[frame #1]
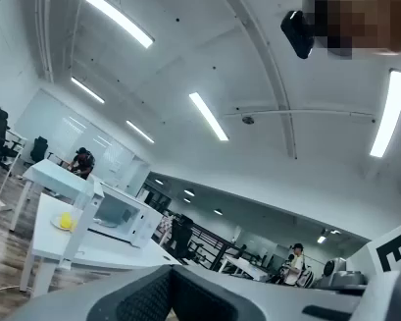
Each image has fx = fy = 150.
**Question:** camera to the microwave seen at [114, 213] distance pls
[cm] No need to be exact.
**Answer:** 82

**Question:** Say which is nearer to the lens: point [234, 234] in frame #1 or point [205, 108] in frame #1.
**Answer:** point [205, 108] in frame #1

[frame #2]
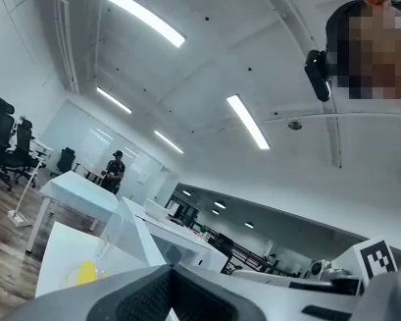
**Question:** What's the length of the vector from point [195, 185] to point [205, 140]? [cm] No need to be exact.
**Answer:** 165

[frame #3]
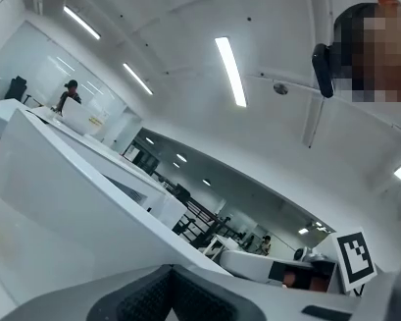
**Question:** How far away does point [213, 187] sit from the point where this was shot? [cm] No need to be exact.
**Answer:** 503

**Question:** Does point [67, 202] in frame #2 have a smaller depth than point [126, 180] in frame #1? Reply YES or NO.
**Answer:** YES

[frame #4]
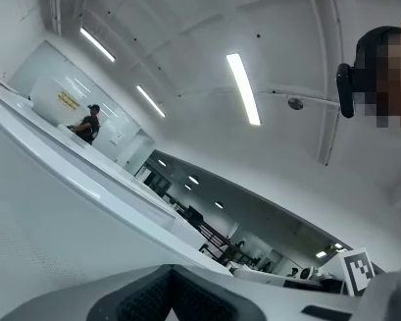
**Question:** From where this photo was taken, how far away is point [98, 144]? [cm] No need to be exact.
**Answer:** 422

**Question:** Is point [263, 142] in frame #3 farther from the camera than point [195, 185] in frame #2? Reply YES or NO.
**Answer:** NO

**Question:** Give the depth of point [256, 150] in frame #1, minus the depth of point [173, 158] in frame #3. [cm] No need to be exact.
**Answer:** -160

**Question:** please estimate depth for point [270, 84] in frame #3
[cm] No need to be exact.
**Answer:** 282

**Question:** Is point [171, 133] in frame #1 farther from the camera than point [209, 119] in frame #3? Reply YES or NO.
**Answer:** YES

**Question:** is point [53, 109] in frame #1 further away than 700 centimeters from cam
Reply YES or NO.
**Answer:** NO

